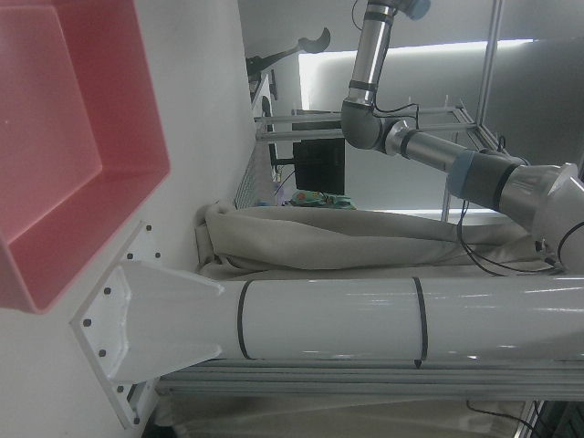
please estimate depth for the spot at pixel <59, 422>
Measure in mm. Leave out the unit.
504
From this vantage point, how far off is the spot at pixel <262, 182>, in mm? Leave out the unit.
1919
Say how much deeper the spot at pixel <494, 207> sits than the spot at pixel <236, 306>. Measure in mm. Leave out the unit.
323
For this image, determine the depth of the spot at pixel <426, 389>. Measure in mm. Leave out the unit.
721
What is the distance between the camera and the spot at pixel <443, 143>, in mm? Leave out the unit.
1187
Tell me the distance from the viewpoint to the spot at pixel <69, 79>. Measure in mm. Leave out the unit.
543
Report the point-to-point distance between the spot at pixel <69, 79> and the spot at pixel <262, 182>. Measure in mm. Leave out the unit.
1384
